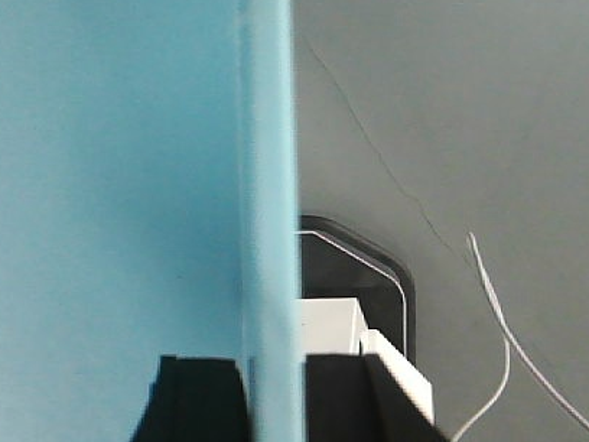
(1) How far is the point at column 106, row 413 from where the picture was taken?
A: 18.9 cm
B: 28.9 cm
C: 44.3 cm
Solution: A
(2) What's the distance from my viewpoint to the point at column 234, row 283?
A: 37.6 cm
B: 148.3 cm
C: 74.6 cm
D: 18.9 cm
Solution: D
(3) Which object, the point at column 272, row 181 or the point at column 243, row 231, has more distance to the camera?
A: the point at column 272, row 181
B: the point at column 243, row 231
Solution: B
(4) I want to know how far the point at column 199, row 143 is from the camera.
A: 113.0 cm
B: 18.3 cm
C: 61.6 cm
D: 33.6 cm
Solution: B
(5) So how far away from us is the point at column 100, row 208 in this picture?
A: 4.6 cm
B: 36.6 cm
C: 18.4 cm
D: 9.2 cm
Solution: C
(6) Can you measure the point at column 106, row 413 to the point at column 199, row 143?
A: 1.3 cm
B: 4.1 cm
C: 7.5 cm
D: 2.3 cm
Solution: C
